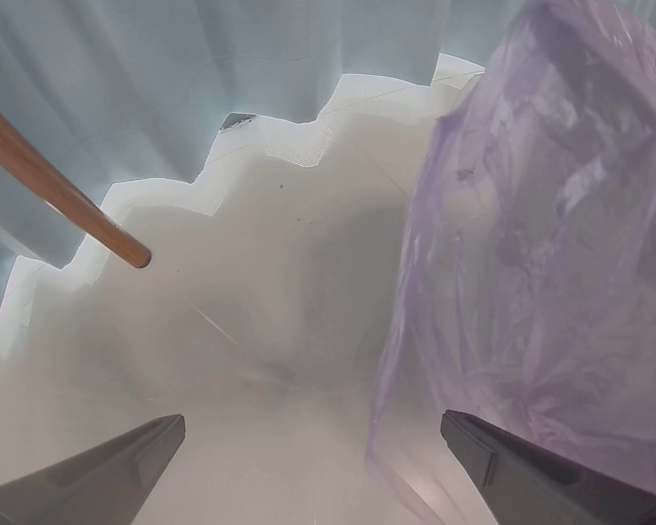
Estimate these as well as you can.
<question>What depth would a depth sensor at the camera report for the point at (438,170), in inches?</question>
<answer>13.7</answer>
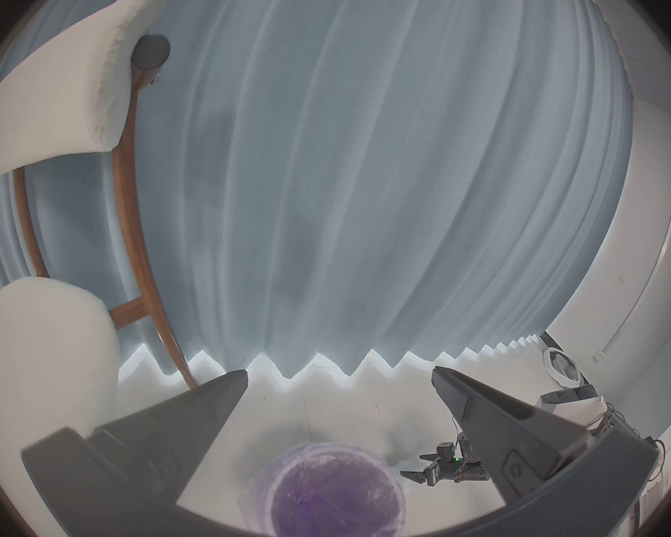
<question>What depth would a depth sensor at the camera report for the point at (281,292), in inches?</question>
<answer>18.2</answer>
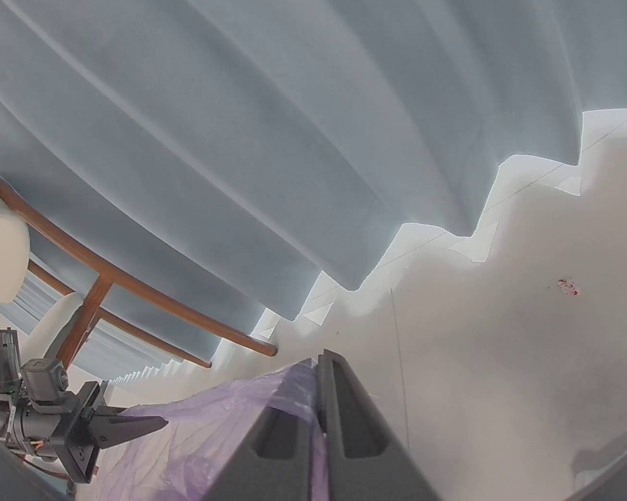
<question>What depth would a depth sensor at the camera report for the point at (280,311), in inches?</question>
<answer>20.7</answer>
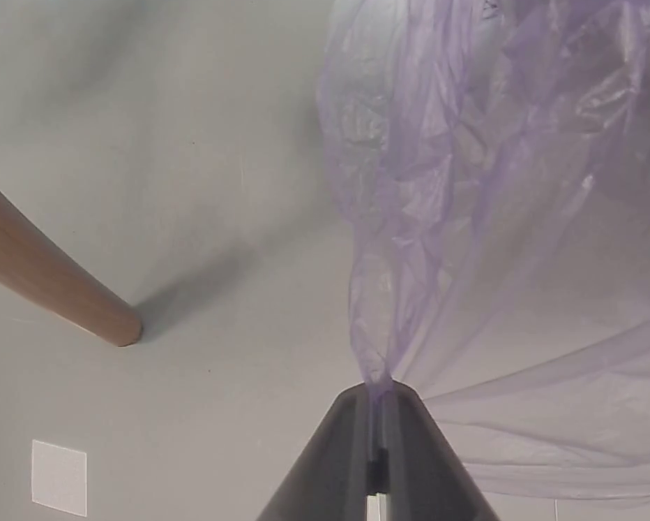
<question>What depth would a depth sensor at the camera report for the point at (44,246), in inches?</question>
<answer>5.9</answer>
